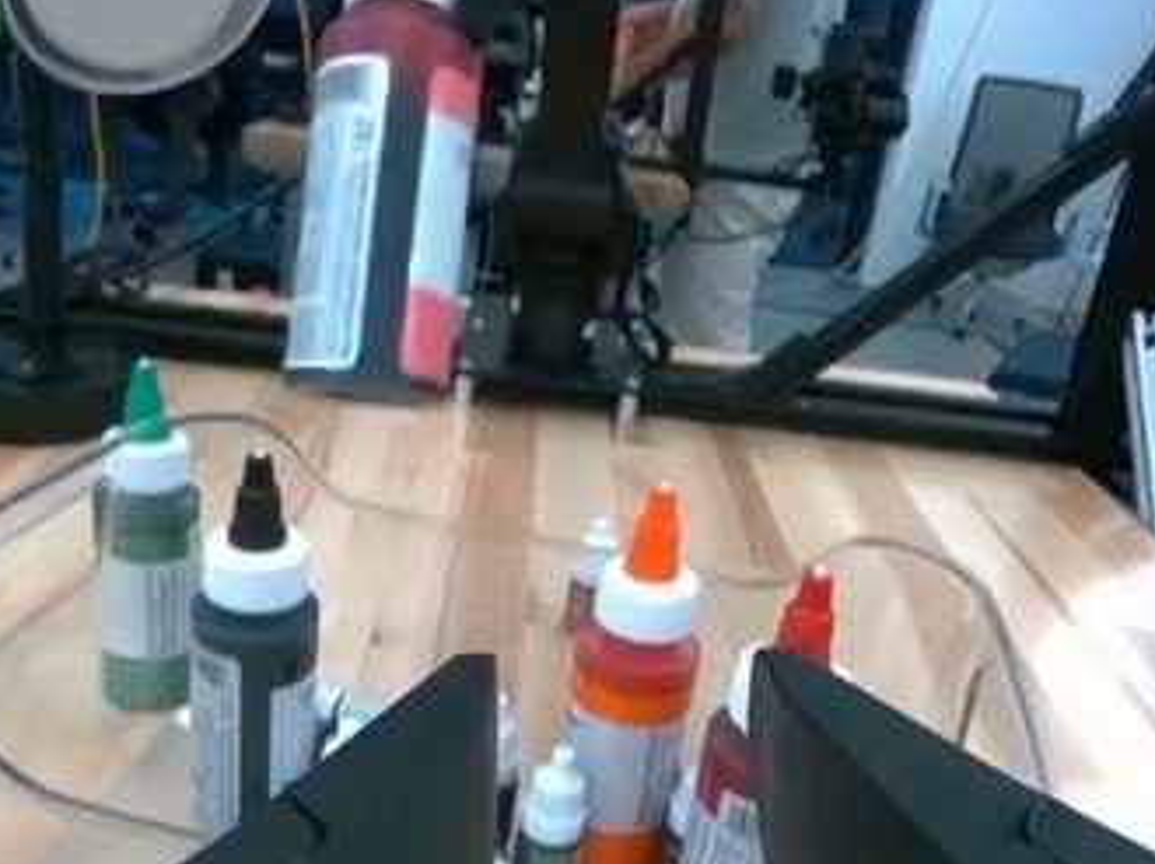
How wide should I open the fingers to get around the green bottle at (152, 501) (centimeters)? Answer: 3 cm
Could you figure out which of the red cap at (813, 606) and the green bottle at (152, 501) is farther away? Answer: the green bottle
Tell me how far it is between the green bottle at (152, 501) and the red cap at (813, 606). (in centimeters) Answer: 21 cm
